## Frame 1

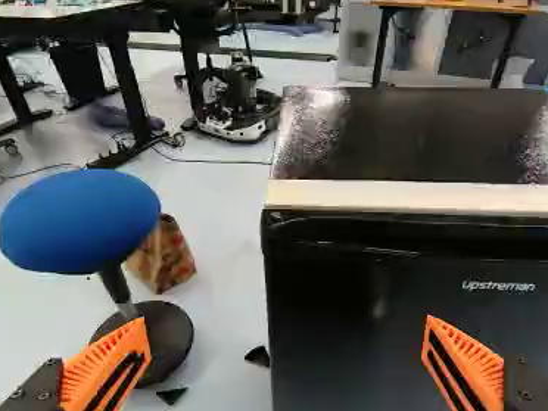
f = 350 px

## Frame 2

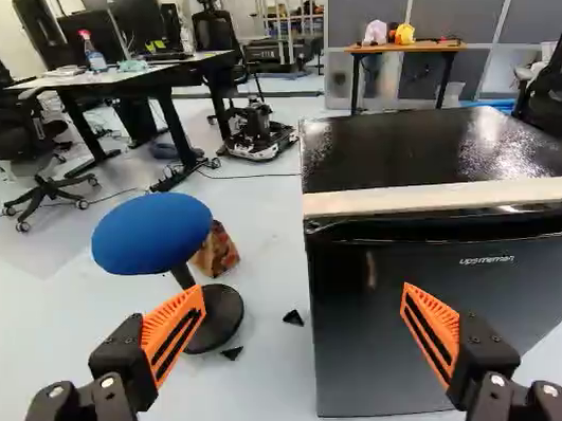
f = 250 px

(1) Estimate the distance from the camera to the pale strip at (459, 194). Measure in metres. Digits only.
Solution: 0.31
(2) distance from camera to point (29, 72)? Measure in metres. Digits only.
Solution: 4.44
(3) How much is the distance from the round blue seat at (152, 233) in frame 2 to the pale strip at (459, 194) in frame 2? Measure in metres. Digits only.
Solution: 0.64
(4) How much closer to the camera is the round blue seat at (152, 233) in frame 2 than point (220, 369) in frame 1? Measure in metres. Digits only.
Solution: 0.38
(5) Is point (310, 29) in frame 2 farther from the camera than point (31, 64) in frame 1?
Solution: yes
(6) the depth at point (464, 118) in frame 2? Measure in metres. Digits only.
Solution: 0.52
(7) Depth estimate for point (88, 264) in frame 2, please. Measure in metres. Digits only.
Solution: 1.51
